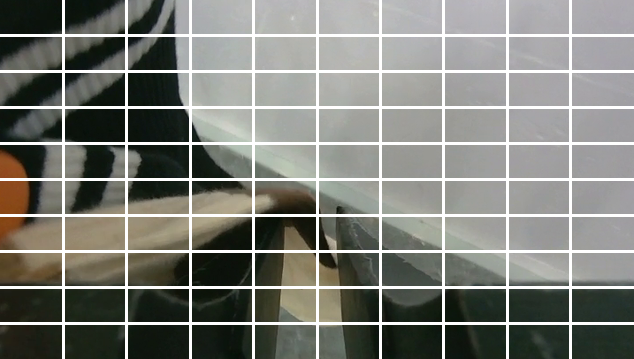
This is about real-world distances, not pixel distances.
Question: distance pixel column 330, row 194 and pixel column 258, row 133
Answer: about 0.12m

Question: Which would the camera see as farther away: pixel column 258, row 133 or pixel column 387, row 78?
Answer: pixel column 258, row 133

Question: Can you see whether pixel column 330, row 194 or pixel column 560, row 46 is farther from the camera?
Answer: pixel column 330, row 194

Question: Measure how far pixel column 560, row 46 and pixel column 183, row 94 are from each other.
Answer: about 0.41m

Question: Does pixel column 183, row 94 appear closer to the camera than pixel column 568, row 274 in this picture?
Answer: nope

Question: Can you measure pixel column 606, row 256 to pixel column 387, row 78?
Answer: about 0.27m

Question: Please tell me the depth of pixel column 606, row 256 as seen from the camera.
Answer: about 0.37m

